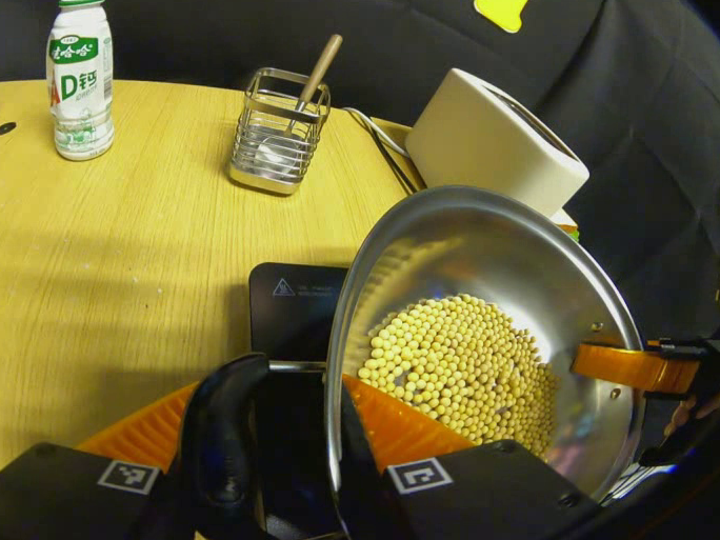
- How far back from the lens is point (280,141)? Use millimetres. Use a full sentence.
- Point (280,141) sits 288 mm from the camera.
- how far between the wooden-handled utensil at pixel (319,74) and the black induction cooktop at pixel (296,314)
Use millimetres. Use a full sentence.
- The black induction cooktop at pixel (296,314) lies at a distance from the wooden-handled utensil at pixel (319,74) of about 271 mm.
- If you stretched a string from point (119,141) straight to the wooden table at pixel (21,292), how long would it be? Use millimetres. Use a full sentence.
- The straight-line distance between point (119,141) and the wooden table at pixel (21,292) is 220 mm.
